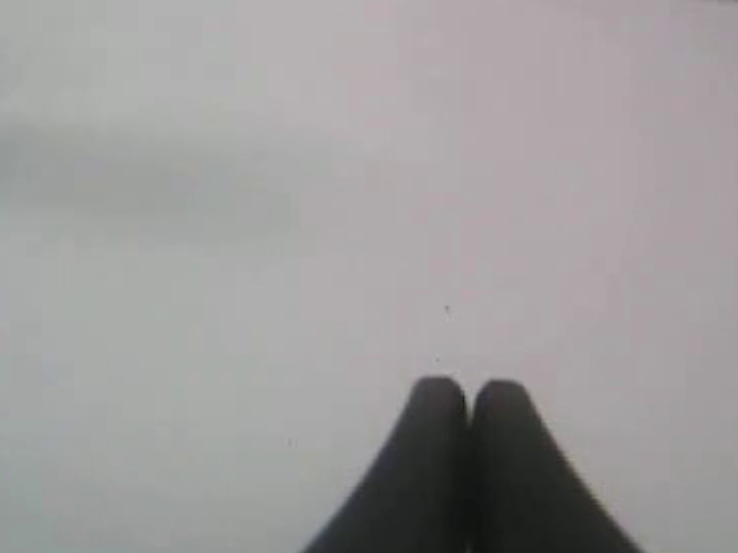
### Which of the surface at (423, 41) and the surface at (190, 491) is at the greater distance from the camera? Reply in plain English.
Between the surface at (423, 41) and the surface at (190, 491), the one lying at greater depth is the surface at (423, 41).

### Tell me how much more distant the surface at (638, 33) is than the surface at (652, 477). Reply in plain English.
The depth gap between the surface at (652, 477) and the farther surface at (638, 33) is 324 mm.

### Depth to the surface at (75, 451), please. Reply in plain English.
The z-distance from the camera to the surface at (75, 451) is 347 mm.

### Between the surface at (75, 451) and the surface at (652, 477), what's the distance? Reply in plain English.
In the real scene, the surface at (75, 451) and the surface at (652, 477) are separated by 194 mm, point to point.

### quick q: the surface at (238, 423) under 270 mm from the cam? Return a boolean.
False

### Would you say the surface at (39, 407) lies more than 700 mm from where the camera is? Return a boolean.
False

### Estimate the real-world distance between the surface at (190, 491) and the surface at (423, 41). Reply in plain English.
Going straight from the surface at (190, 491) to the surface at (423, 41) covers 385 mm.

